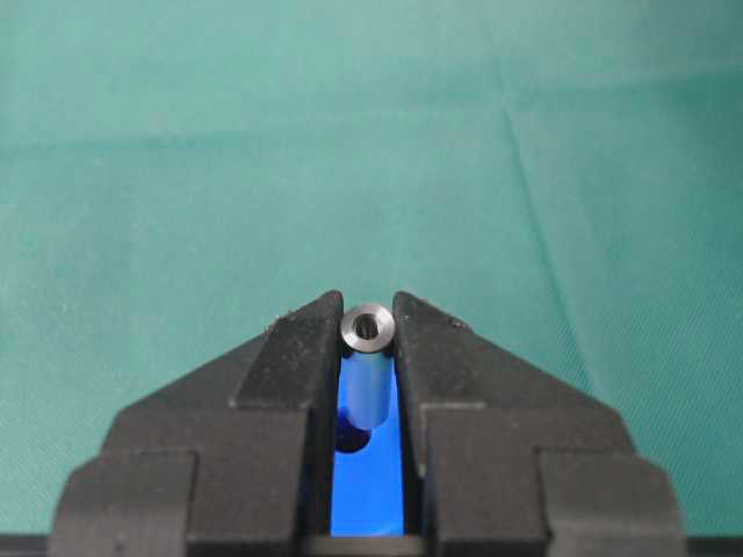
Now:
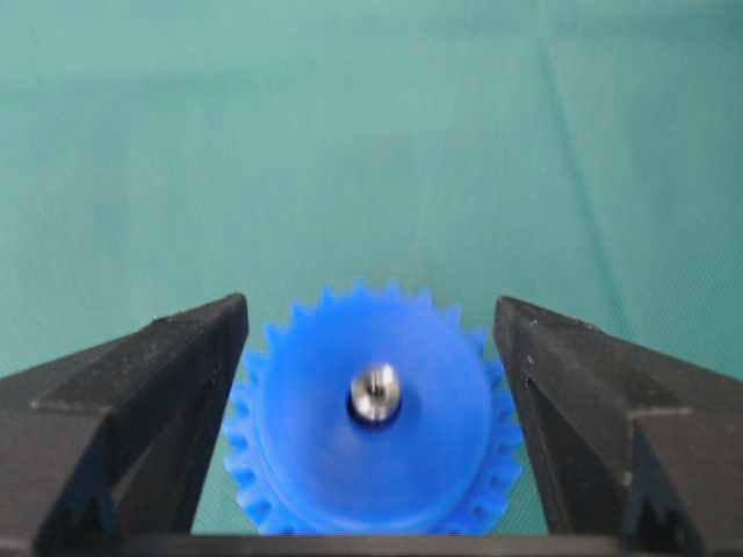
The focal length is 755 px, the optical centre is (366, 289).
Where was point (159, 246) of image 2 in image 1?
[161, 288]
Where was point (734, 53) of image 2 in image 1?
[677, 120]
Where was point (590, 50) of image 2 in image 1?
[549, 115]
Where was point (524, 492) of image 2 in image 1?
hidden
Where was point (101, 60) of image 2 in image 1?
[110, 120]
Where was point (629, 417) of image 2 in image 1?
on the gripper
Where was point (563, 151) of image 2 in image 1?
[524, 206]
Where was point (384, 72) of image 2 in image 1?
[365, 133]
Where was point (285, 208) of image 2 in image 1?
[274, 255]
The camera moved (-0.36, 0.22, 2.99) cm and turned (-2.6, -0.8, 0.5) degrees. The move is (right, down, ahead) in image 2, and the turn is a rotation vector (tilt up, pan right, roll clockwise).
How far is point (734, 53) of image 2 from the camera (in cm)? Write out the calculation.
In image 1: (677, 120)
Lens distortion: small
Without the rotation = (677, 120) rotated by (2.6, 0.8, -0.5) degrees = (691, 80)
Disparity in x = 691 - 734 = -43 px
Pixels from centre = 691 - 366 = 325 px
Depth = (focal length * move right - pixels from centre * move ahead) / disparity = (755 * (-0.36) - 325 * 2.99) / (-43) = (-271.8 - 971.75) / (-43) = -1243.55 / (-43) = 28.9 cm
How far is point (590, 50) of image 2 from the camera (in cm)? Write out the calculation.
In image 1: (549, 115)
Lens distortion: small
Without the rotation = (549, 115) rotated by (2.6, 0.8, -0.5) degrees = (561, 76)
Disparity in x = 561 - 590 = -29 px
Pixels from centre = 561 - 366 = 195 px
Depth = (focal length * move right - pixels from centre * move ahead) / disparity = (755 * (-0.36) - 195 * 2.99) / (-29) = (-271.8 - 583.05) / (-29) = -854.85 / (-29) = 29.5 cm
